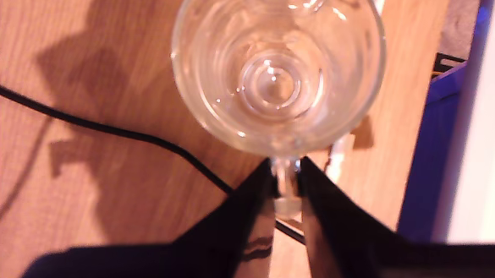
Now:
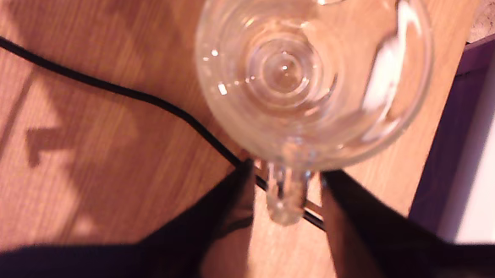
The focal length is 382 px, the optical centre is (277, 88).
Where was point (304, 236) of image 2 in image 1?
[298, 258]
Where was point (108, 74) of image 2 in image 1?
[112, 119]
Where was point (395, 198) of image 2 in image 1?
[382, 214]
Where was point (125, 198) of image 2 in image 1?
[131, 232]
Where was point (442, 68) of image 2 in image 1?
[413, 91]
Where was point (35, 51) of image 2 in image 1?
[47, 103]
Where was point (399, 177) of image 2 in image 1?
[384, 194]
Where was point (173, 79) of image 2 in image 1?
[170, 118]
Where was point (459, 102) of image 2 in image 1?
[435, 121]
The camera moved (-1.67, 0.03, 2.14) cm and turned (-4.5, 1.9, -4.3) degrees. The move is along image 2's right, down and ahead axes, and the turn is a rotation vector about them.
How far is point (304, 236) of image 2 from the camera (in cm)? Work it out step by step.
Same point in image 1: (298, 258)
Lens distortion: small
With the camera's turn undone = (298, 258) rotated by (4.5, -1.9, 4.3) degrees = (274, 224)
Parallax in x = 274 - 304 = -30 px
Pixels from centre = 274 - 277 = -3 px
Depth = (focal length * move right - pixels from centre * move ahead) / parallax = (382 * (-1.67) - (-3) * 2.14) / (-30) = (-637.94 - (-6.42)) / (-30) = -631.52 / (-30) = 21.1 cm
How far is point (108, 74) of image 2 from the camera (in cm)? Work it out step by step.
Same point in image 1: (112, 119)
Lens distortion: small
With the camera's turn undone = (112, 119) rotated by (4.5, -1.9, 4.3) degrees = (96, 76)
Parallax in x = 96 - 108 = -12 px
Pixels from centre = 96 - 277 = -181 px
Depth = (focal length * move right - pixels from centre * move ahead) / parallax = (382 * (-1.67) - (-181) * 2.14) / (-12) = (-637.94 - (-387.34)) / (-12) = -250.6 / (-12) = 20.9 cm
